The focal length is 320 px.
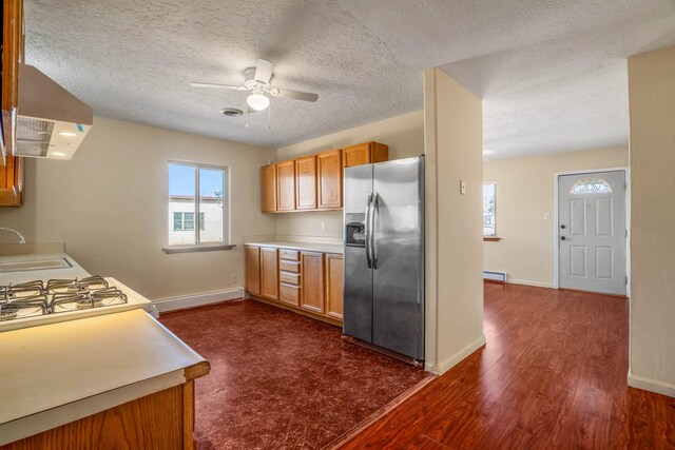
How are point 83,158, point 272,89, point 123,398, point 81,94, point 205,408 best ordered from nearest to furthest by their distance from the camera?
point 123,398 → point 205,408 → point 272,89 → point 81,94 → point 83,158

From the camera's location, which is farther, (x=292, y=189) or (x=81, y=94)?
(x=292, y=189)

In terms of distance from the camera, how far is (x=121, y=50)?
7.52 ft

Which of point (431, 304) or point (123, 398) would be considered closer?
point (123, 398)

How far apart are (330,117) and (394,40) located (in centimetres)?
167

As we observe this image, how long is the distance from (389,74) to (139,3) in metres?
1.76

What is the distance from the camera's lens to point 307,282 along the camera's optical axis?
392 cm

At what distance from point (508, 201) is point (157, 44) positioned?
19.3 ft

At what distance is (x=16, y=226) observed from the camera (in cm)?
329

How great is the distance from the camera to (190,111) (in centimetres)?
352

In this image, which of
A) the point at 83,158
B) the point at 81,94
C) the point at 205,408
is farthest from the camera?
the point at 83,158

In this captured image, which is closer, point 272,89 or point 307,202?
point 272,89

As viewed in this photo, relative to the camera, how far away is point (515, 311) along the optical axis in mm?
4203

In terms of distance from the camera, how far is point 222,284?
15.7 feet

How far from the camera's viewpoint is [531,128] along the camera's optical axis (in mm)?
4090

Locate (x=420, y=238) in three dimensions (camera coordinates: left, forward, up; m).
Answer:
(-0.66, 2.59, -0.11)

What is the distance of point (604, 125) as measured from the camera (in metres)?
3.96

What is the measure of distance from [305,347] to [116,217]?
9.14 ft

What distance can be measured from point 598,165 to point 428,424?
5284mm

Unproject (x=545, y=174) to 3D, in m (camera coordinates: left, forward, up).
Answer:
(-3.61, 5.60, 0.88)

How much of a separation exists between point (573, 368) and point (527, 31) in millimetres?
2540

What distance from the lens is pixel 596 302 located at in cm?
460

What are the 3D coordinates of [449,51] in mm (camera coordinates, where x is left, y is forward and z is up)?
(-793, 2277, 1228)
